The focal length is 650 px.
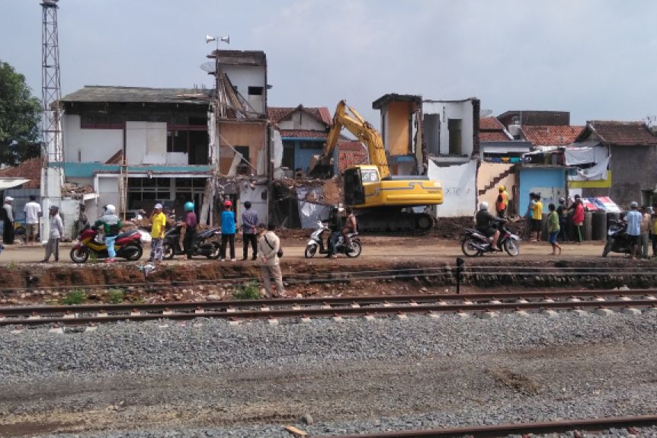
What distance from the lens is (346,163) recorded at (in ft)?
126

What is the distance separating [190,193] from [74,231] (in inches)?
238

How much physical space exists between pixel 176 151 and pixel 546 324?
2302 cm

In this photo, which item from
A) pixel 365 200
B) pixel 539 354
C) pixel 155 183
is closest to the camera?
pixel 539 354

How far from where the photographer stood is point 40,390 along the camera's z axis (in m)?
7.55

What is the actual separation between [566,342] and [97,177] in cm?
2243

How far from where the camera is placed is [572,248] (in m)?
20.9

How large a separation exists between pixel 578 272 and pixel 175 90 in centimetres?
2295

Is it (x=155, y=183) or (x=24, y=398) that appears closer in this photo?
(x=24, y=398)

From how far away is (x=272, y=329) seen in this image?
9.96 meters

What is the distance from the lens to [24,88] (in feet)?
89.9

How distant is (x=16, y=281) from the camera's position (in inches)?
571

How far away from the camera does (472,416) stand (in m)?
6.43

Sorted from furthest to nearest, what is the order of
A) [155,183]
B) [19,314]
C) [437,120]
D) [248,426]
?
[437,120] → [155,183] → [19,314] → [248,426]

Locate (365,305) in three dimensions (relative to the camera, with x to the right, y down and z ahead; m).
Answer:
(0.66, 1.55, 11.73)

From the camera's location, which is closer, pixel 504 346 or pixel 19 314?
pixel 504 346

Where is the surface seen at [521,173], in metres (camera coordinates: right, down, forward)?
(8.64, -2.05, 29.17)

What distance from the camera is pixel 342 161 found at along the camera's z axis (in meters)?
38.4

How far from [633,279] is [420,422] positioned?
38.2 feet

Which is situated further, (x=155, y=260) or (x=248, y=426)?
(x=155, y=260)

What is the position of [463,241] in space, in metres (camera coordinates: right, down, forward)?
(3.61, 0.61, 17.44)

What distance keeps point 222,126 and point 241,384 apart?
25.1 m

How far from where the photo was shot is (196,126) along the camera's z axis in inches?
1204
